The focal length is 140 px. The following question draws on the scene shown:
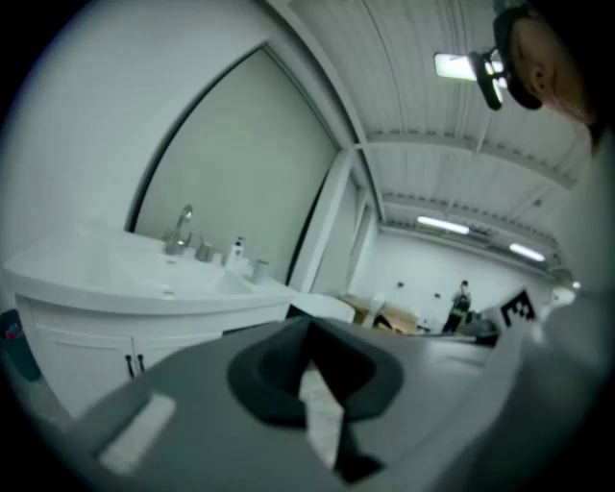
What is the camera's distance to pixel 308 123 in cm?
125.7

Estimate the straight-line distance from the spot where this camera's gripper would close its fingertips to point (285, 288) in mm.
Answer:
698

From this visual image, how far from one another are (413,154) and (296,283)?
2.494 m

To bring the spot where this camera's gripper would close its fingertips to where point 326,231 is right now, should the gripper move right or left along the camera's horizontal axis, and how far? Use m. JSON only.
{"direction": "right", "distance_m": 0.201}

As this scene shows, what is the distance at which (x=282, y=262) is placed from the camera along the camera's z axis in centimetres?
148.5

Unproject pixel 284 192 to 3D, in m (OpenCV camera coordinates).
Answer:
(-0.222, -0.497, 1.277)

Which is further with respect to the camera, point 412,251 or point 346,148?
point 412,251

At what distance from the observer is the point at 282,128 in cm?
104.1

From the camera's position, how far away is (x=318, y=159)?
60.24 inches

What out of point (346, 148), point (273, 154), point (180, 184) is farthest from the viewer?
point (346, 148)

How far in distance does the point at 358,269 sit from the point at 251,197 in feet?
9.735

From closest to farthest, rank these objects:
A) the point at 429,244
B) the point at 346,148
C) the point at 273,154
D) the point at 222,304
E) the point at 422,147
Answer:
the point at 222,304 → the point at 273,154 → the point at 422,147 → the point at 346,148 → the point at 429,244

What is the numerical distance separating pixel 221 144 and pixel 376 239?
4.342m

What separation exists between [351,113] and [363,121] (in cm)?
34.8

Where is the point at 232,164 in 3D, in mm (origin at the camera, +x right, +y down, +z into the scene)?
(-517, -550, 831)

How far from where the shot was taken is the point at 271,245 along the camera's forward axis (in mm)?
1299

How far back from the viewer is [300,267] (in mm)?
1687

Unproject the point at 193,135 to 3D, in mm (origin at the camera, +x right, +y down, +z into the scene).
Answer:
(-667, -647, 578)

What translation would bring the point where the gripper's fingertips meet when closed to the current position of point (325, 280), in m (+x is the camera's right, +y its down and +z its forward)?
(0.221, 0.421, 1.886)

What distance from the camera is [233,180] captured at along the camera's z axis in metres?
0.871

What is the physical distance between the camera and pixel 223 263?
0.796m

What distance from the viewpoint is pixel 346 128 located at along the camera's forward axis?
1509 millimetres

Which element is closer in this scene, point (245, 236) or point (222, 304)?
point (222, 304)

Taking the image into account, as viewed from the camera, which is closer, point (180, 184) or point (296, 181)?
point (180, 184)

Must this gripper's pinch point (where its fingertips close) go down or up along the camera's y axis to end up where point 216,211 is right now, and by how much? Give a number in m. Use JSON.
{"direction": "up", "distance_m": 0.280}

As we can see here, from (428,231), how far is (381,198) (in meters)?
1.924

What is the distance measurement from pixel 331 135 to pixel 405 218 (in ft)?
10.317
